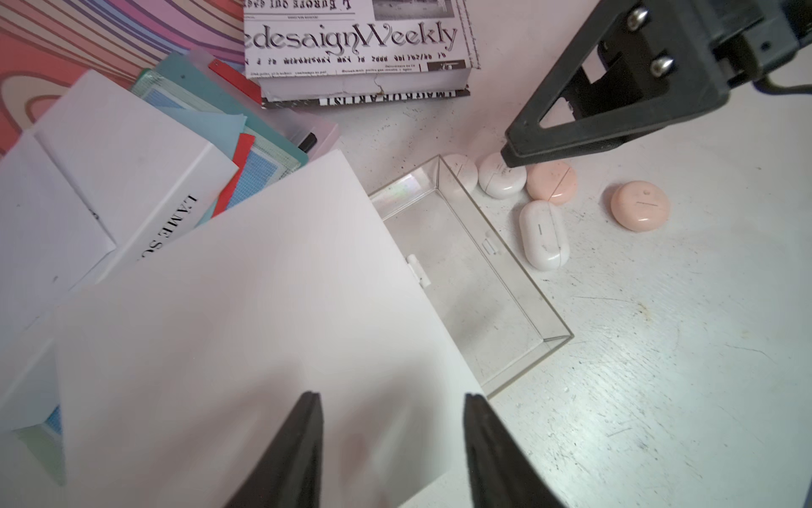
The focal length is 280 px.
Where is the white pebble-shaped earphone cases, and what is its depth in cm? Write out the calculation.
Location: (544, 235)
Opposite edges: (536, 200), (551, 270)
Span in the image = √((551 - 536)² + (270 - 200)²) = 72 px
True span ≈ 6.6 cm
Depth = focal length · true span / span in the image = 280 · 6.6 / 72 = 25.7 cm
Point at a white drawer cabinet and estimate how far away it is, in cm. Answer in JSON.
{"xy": [263, 329], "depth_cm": 13.2}
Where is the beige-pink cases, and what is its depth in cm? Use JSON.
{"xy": [640, 205], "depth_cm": 27.1}
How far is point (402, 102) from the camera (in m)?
0.36
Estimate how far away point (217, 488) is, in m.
0.11
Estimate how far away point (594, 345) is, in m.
0.25
